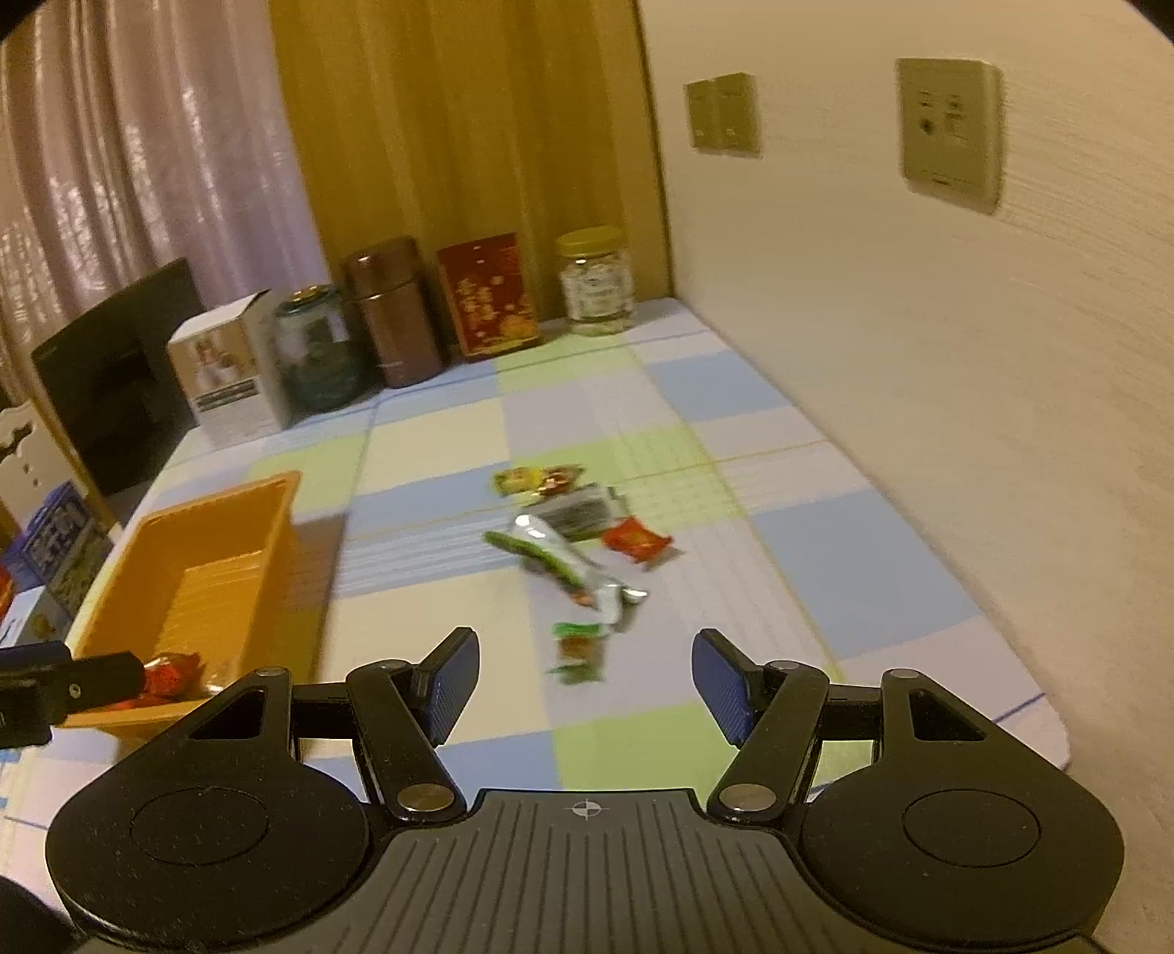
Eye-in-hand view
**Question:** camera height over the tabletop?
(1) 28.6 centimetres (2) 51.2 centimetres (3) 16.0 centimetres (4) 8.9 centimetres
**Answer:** 1

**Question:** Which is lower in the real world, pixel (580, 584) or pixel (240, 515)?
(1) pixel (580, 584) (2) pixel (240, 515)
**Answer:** 1

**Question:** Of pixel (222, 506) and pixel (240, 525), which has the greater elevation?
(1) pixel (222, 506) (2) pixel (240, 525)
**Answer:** 1

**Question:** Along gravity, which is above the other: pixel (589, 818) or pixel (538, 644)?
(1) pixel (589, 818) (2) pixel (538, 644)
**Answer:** 1

